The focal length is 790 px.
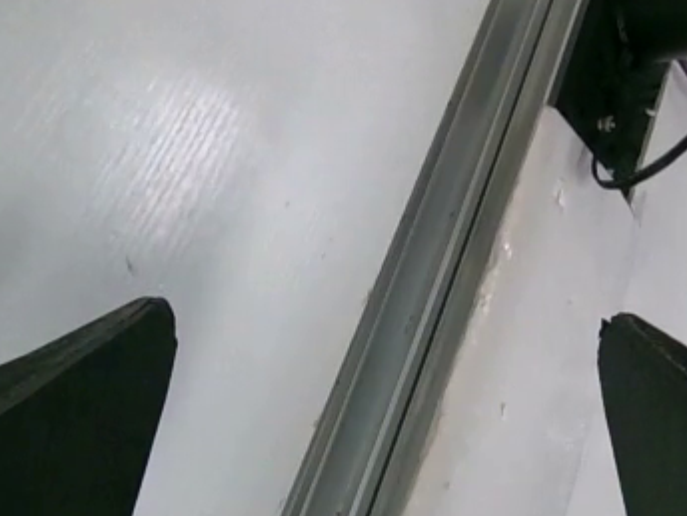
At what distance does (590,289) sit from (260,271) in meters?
0.246

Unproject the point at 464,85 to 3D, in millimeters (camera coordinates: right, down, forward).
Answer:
(64, -90, 404)

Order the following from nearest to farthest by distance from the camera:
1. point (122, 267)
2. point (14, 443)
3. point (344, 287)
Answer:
point (14, 443), point (122, 267), point (344, 287)

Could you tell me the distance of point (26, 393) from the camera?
0.101m

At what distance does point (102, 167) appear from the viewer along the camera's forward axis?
276mm

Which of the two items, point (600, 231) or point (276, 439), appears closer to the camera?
point (276, 439)

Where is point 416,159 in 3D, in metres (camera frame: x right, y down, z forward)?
(0.036, -0.048, 0.382)

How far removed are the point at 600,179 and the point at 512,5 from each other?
124 millimetres

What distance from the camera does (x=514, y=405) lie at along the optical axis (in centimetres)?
42.7

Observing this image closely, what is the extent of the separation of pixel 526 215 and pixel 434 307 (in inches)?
3.15

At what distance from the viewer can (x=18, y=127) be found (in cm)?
25.7

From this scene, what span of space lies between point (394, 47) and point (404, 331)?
0.447ft

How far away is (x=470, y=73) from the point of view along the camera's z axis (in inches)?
16.07

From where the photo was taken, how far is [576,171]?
463mm

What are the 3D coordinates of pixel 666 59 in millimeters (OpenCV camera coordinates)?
(208, -128, 485)

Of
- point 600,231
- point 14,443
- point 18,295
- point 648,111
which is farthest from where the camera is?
point 648,111

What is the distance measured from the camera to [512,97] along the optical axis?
437mm

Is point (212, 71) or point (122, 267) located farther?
point (212, 71)

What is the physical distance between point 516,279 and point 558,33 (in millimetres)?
154

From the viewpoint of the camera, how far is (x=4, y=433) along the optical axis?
9.4cm

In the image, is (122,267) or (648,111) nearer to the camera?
(122,267)

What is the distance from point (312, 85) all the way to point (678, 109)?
355 mm

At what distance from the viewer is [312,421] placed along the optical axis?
34.1 cm
